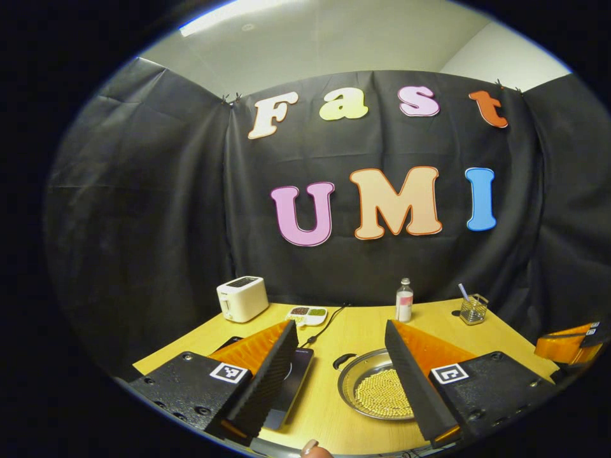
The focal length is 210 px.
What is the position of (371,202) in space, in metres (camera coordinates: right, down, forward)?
(0.244, -0.115, 0.730)

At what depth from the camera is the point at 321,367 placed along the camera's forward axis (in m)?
0.42

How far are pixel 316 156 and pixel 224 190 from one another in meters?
0.52

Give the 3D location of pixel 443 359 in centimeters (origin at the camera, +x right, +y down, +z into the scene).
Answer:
(6.8, 8.0, 6.7)

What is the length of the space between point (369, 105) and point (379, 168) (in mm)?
355

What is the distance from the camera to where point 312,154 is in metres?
0.82

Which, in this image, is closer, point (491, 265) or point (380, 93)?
point (491, 265)

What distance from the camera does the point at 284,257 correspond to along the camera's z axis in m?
0.92

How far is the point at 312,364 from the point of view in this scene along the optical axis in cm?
44.1

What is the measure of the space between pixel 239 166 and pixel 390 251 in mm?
845

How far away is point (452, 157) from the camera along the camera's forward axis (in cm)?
59.9

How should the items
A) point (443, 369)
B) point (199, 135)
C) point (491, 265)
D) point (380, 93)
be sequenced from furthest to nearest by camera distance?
1. point (199, 135)
2. point (380, 93)
3. point (491, 265)
4. point (443, 369)

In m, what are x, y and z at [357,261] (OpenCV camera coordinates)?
(0.206, 0.147, 0.788)

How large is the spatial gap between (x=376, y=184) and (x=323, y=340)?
2.148ft

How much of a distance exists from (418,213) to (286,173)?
582mm

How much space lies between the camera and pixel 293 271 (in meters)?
0.91

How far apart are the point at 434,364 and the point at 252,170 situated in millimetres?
1020

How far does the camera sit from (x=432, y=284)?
681 mm

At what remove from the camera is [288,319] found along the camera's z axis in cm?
70.1

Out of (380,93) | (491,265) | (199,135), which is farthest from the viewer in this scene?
(199,135)

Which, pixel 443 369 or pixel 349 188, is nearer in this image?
pixel 443 369

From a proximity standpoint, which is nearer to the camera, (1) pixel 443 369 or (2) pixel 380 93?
(1) pixel 443 369

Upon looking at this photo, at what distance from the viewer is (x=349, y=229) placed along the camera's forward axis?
0.78 metres
